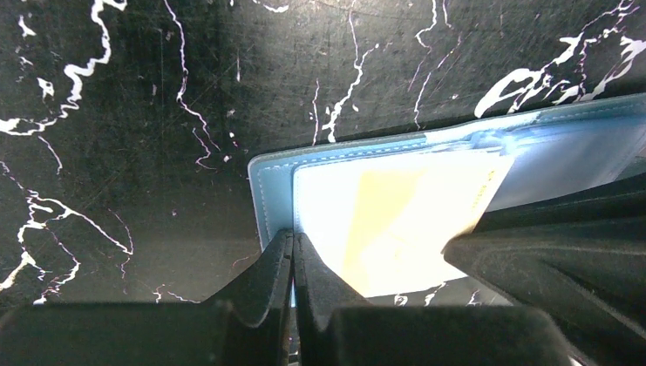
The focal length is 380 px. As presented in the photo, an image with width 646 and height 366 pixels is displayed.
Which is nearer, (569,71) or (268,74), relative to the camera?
(268,74)

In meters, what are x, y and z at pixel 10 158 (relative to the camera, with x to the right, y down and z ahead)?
(-0.081, -0.007, 0.092)

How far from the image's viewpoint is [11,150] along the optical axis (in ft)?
0.297

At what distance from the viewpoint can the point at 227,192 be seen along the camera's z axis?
4.88 inches

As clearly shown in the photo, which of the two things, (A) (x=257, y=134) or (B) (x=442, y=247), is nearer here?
(A) (x=257, y=134)

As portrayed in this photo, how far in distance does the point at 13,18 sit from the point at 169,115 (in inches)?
1.45

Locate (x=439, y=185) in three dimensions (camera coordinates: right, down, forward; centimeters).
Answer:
(4.2, 0.1, 14.0)

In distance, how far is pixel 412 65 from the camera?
10.9 cm

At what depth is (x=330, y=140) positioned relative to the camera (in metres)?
0.121

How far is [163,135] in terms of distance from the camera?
101 millimetres

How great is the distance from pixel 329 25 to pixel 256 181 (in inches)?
2.11

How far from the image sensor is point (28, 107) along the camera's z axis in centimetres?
8.4

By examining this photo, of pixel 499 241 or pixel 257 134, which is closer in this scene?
pixel 257 134

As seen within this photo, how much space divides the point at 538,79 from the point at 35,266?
0.182 meters

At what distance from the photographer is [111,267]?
0.135 m

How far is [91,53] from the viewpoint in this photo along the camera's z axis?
0.264 ft

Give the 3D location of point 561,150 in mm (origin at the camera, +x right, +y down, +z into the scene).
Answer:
(89, -12, 147)

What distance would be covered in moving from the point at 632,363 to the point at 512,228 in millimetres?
58

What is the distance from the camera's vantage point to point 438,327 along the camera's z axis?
0.032 meters

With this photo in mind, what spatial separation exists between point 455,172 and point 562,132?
0.137 feet

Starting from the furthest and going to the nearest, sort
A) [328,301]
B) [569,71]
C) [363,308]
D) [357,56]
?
[569,71], [357,56], [328,301], [363,308]

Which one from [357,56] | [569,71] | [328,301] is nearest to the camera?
[328,301]

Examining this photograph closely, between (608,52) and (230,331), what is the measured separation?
147 mm
